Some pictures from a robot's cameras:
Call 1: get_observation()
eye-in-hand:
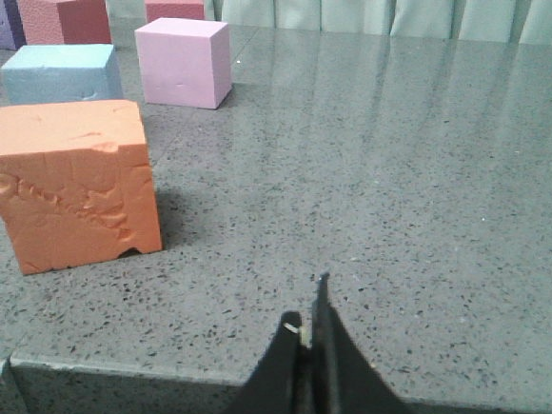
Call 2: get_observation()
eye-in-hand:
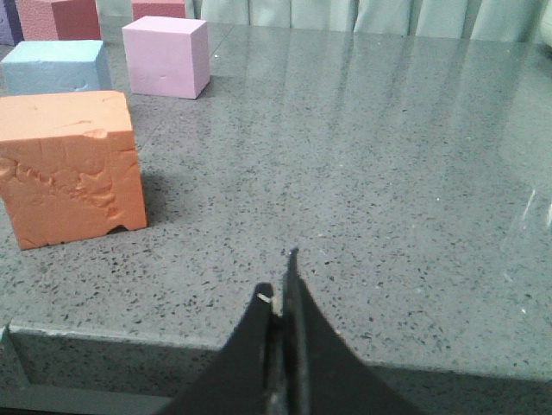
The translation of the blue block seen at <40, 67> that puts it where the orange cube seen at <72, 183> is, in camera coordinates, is 6.1 centimeters to the right, 8.2 centimeters down and 8.5 centimeters back.
